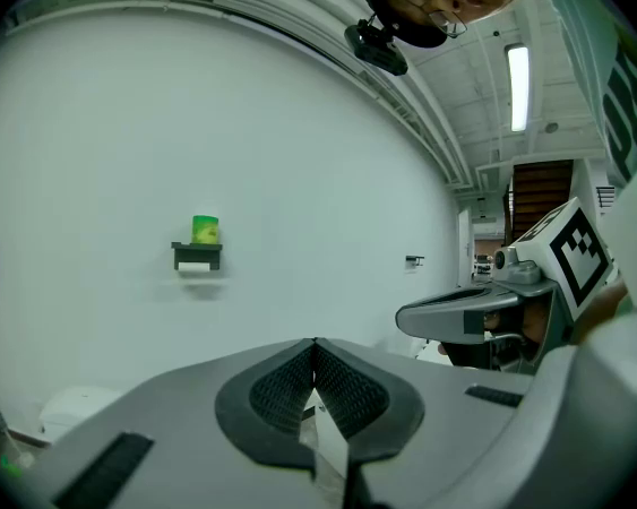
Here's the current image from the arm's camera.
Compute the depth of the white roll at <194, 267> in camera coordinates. ~48.0 cm
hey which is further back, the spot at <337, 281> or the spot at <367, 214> the spot at <367, 214>
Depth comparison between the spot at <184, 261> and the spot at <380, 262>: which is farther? the spot at <380, 262>
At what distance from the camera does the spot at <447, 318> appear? ~10.2 cm
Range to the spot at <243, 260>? ~66.7 cm
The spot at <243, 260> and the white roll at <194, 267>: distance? ~21.1 cm
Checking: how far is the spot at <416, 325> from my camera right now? ~12.1 cm
